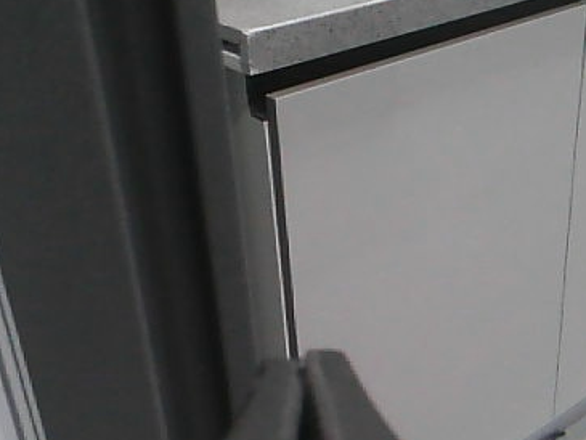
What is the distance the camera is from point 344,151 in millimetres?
858

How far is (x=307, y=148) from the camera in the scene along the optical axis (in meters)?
0.832

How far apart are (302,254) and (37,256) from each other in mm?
669

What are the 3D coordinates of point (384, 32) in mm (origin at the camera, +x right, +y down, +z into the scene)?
(97, -199, 826)

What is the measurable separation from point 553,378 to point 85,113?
96.0 cm

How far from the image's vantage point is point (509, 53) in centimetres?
92.5

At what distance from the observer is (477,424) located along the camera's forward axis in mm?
1021

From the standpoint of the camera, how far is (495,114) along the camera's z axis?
93.7 cm

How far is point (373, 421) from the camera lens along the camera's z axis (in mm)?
93

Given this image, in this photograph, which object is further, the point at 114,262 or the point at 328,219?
the point at 328,219

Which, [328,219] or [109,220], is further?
[328,219]

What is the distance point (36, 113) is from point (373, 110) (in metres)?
0.696

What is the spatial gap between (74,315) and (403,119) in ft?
2.325

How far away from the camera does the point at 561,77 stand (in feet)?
3.140

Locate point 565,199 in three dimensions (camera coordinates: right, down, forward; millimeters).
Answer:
(346, -26, 992)

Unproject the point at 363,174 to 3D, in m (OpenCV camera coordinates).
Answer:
(0.080, -0.052, 0.881)

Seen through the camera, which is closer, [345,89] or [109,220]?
[109,220]

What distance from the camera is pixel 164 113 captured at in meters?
0.201

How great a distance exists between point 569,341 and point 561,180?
0.214 m

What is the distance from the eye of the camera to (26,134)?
19.2 cm

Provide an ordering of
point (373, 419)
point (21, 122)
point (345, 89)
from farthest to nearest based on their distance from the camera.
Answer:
point (345, 89) → point (21, 122) → point (373, 419)

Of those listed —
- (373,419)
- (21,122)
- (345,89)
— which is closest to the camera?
(373,419)

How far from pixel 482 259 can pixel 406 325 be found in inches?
4.95
